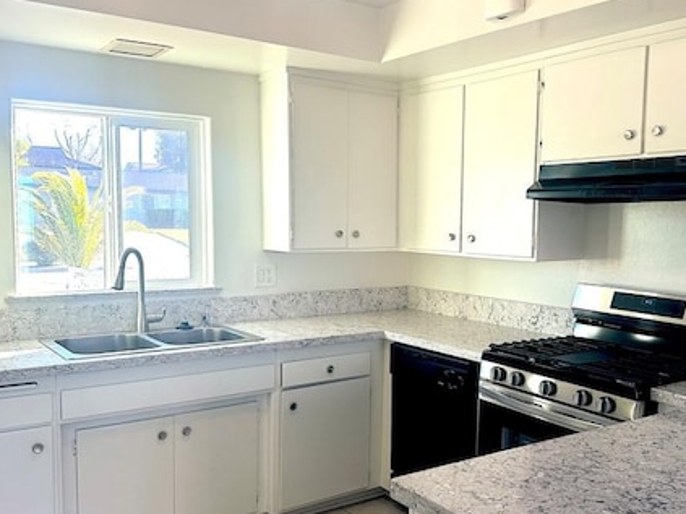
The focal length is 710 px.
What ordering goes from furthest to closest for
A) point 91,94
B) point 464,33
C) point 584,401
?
point 91,94 > point 464,33 > point 584,401

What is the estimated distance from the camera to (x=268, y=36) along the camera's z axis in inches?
117

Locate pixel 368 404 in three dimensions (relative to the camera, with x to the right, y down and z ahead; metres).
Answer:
(0.13, 0.72, 3.46)

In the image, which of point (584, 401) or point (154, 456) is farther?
point (154, 456)

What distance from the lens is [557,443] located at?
167 cm

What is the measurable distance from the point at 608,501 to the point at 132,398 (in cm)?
205

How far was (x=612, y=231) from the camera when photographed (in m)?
3.02

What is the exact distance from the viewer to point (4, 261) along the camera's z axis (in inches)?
123

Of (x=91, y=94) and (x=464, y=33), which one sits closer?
(x=464, y=33)

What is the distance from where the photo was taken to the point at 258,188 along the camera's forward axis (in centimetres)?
372

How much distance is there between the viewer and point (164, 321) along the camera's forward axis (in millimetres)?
3483

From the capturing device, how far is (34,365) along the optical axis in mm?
2654

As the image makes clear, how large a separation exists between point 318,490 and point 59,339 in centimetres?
134

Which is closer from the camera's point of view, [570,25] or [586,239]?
[570,25]

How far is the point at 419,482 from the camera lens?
144cm

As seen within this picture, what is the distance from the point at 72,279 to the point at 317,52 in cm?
149

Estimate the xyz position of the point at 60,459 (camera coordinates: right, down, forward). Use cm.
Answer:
(-105, 76, 275)

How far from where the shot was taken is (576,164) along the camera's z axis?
276 cm

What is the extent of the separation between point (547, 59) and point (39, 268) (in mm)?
2359

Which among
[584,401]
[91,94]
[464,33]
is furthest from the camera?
[91,94]

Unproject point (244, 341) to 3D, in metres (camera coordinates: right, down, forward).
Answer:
(-0.43, 0.37, 3.16)

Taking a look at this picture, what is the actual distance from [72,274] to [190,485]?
109 cm

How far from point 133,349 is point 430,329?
4.46ft
